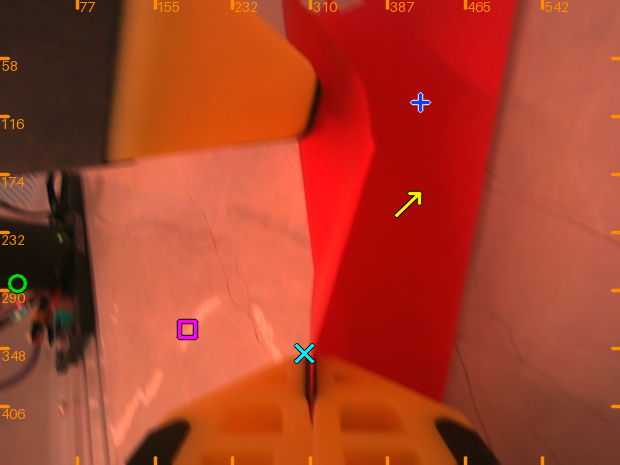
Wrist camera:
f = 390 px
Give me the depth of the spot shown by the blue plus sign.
Approximately 10.0 centimetres.
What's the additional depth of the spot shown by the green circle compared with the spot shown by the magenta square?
Approximately 12.9 centimetres.
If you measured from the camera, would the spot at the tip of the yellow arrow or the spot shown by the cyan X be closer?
The spot at the tip of the yellow arrow.
